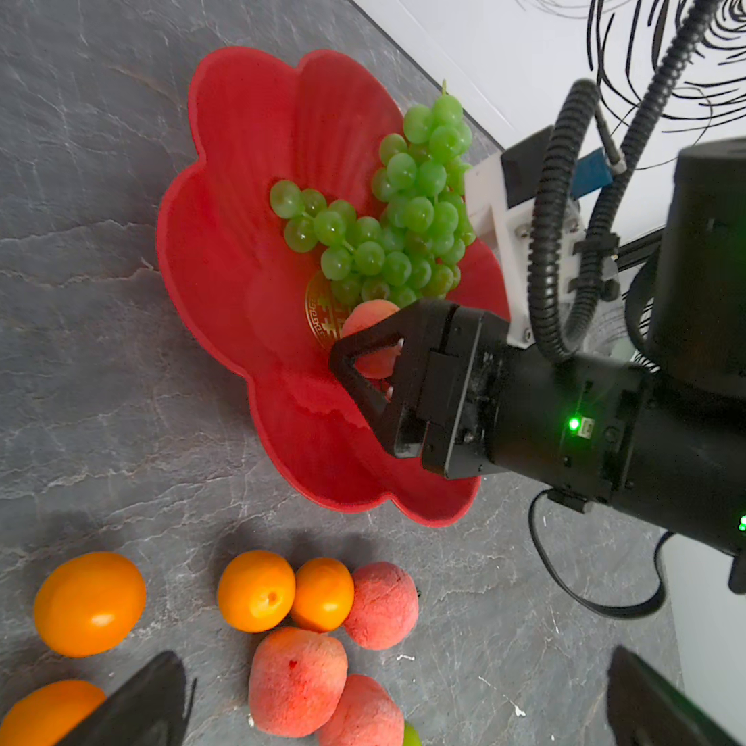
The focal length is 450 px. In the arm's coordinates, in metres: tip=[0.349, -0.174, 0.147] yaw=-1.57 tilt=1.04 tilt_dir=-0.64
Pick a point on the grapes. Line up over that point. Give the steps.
Grapes: at (413, 212)
Where the gripper would land: (159, 616)
Gap right in the image ≈ 0.090 m
Gap up in the image ≈ 0.202 m
Image right, in the arm's axes = (cos(yaw), sin(yaw)) = (cos(-1.57), sin(-1.57)) = (0.001, -1.000)
Image up, in the arm's axes = (-sin(yaw), cos(yaw)) = (1.000, 0.001)
Move = gap right × image right + gap up × image up = 0.090 × (0.001, -1.000) + 0.202 × (1.000, 0.001) = (0.202, -0.090) m
Target = tip + move = (0.349, -0.174) + (0.202, -0.090) = (0.551, -0.264) m
Distance to move = √(0.202² + (-0.090)²) = 0.221 m
Lined up before moving (within 0.02 m)? 0.221 ≥ 0.02, so no
